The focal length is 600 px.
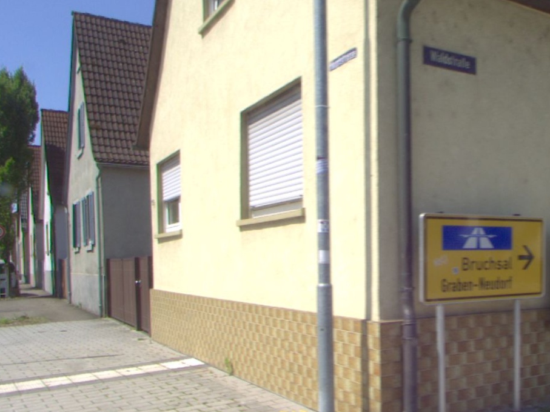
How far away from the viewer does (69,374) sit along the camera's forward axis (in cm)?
840

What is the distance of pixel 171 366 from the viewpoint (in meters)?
8.50

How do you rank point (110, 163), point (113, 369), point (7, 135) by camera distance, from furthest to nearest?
point (7, 135) > point (110, 163) > point (113, 369)

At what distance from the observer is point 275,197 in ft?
22.7

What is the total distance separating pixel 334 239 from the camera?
16.9ft

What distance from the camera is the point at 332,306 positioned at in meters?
4.66

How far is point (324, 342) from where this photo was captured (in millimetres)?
4615

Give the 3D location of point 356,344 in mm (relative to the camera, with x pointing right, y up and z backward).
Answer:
(673, -1114, -4883)

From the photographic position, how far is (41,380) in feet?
26.5

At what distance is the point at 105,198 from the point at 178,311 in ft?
26.6

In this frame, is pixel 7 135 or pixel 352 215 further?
pixel 7 135

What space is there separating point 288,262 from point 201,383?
2.06 m

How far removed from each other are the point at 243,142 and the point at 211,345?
109 inches

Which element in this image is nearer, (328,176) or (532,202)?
(328,176)

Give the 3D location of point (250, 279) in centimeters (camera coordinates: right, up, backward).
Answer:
(-29, -85, -722)

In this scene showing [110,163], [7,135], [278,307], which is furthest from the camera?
[7,135]

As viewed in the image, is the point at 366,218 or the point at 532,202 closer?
the point at 366,218

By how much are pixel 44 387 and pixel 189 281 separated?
272 centimetres

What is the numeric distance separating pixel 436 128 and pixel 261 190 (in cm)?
278

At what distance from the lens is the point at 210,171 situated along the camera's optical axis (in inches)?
342

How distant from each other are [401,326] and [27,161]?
26773mm

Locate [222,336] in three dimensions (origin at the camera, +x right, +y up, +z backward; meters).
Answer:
(-0.70, -1.69, -8.06)

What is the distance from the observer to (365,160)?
494 centimetres
